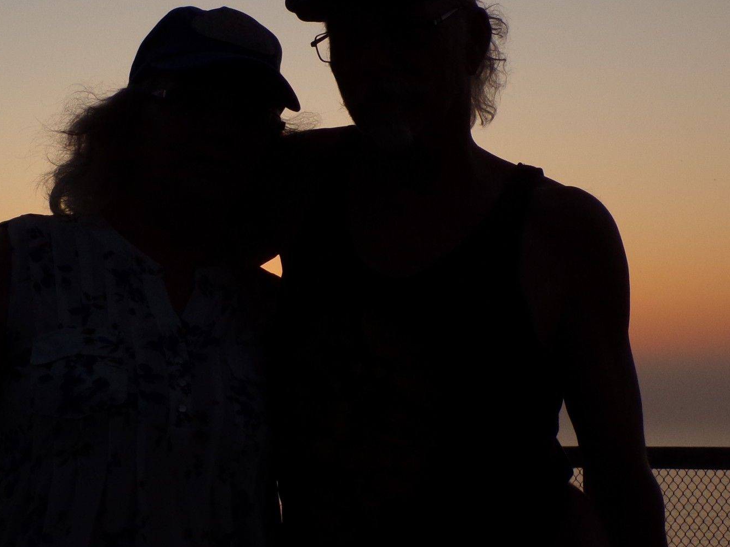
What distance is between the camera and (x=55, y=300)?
245 centimetres

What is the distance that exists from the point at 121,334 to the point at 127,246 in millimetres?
253

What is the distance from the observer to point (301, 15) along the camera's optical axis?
2.64m

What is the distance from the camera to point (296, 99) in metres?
2.78

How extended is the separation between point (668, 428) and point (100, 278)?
70320 millimetres

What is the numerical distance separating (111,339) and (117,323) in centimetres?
5

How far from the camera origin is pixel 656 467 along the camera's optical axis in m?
6.66

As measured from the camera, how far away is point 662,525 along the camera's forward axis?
247cm

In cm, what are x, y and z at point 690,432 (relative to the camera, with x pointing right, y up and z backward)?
(1880, -919, -6696)

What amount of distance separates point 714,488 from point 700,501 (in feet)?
0.38

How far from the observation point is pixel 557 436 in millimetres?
2601

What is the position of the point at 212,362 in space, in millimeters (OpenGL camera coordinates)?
(-342, -200, -2531)

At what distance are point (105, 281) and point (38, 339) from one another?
0.22 metres

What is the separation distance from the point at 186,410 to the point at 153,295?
0.31 metres

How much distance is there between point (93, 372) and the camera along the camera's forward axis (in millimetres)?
2340

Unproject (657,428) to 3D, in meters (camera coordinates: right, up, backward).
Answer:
(16.67, -8.85, -65.97)

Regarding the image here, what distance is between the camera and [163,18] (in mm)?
2705

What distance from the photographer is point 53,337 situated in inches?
94.3
